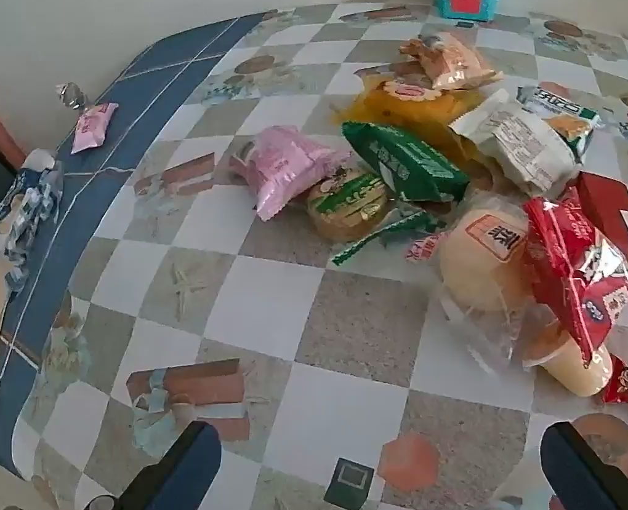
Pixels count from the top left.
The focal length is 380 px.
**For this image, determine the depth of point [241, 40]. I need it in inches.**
18.7 inches

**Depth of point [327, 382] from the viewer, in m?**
0.193 meters

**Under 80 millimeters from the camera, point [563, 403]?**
no

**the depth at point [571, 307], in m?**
0.122 meters

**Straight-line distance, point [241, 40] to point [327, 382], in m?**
0.486 meters

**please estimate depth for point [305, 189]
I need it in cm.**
23.7 centimeters

